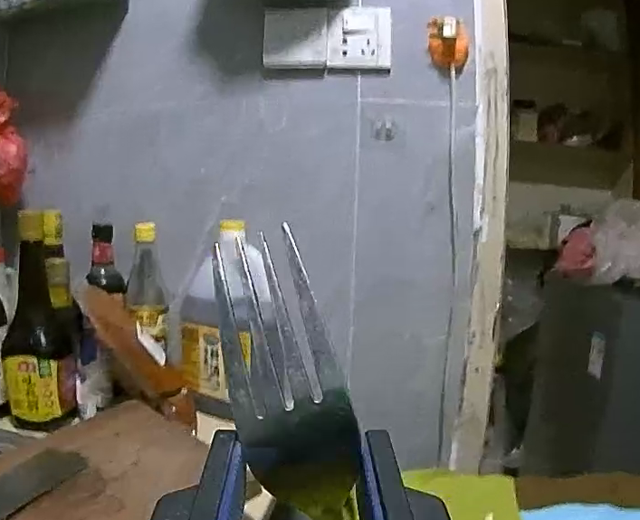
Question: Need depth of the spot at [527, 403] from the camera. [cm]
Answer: Approximately 160cm

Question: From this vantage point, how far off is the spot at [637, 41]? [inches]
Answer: Approximately 68in

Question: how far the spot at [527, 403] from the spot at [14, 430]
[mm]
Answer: Approximately 1451mm

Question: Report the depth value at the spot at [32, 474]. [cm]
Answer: Approximately 46cm

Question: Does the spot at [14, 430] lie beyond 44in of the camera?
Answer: No

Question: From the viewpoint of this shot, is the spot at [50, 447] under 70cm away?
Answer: Yes

